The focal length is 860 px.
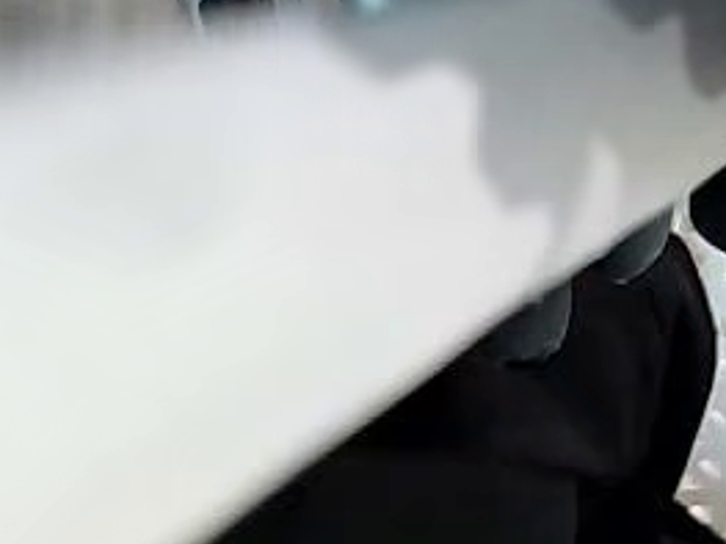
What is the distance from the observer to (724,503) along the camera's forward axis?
0.271 meters

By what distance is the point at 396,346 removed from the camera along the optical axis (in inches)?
2.97

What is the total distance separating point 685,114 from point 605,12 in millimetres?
15

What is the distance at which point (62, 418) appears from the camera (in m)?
0.065

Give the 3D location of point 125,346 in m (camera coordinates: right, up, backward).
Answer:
(-0.016, -0.005, -0.065)

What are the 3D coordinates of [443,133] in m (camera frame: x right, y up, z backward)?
(0.007, 0.012, -0.074)

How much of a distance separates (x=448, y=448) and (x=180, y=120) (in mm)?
122

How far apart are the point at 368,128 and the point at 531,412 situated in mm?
131

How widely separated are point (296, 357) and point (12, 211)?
0.074 ft

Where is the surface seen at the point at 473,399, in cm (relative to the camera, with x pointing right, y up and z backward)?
(2.3, -2.7, -18.2)

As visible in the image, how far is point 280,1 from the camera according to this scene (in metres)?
0.124

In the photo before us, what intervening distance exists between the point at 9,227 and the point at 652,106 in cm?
6.0

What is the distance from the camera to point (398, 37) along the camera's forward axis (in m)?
0.072

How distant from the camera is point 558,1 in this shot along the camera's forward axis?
3.13 inches

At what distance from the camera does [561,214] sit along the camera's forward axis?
0.273 feet

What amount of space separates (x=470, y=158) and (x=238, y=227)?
2.1 cm

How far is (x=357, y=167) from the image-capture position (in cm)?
7.0

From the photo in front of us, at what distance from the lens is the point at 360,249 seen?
0.071 meters
